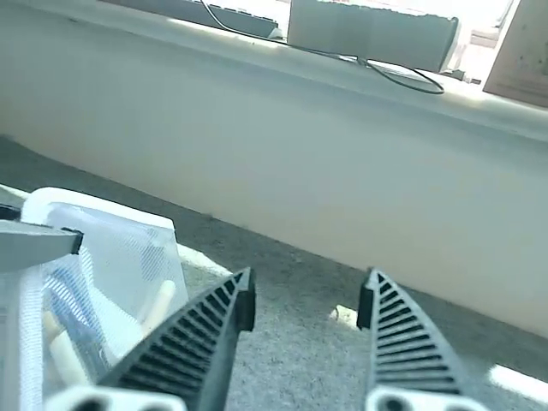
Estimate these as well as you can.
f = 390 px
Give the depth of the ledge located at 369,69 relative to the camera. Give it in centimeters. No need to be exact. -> Its depth is about 40 centimeters.
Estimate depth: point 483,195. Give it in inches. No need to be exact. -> Roughly 17 inches.
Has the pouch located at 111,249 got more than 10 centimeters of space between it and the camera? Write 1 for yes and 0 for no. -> 1
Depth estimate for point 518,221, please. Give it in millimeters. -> Looks like 439 millimeters.
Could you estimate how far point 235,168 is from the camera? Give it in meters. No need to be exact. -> Its depth is about 0.54 meters.
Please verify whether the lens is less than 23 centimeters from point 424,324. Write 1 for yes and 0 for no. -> 1
